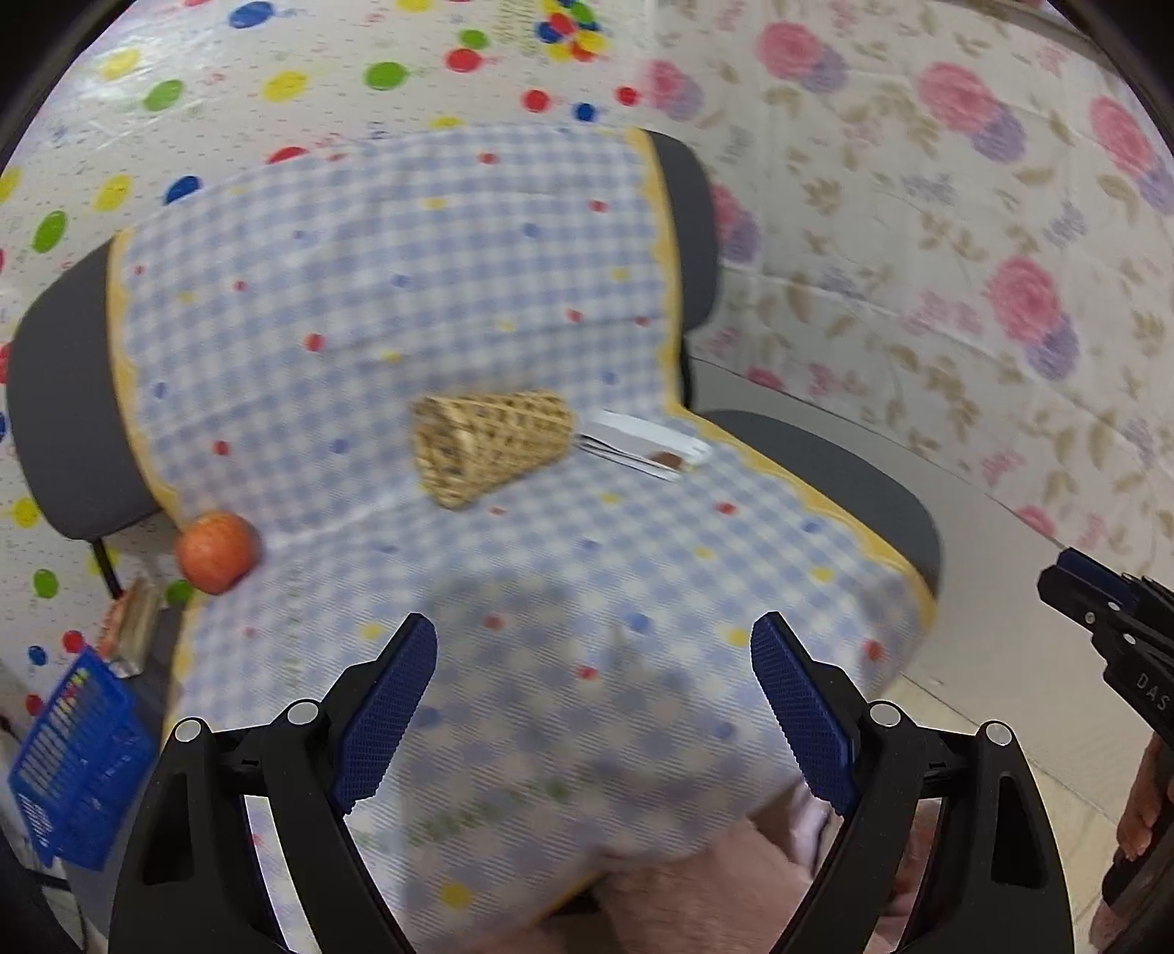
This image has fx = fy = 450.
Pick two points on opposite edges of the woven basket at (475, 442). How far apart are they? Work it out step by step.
Physical size ~ 14.0 cm
Edges: (416, 453), (569, 445)
Size in pixels = sqrt((569 - 416)**2 + (453 - 445)**2) = 153 px
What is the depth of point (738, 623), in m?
0.269
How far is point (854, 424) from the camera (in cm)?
59.6
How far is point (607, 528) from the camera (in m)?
0.352
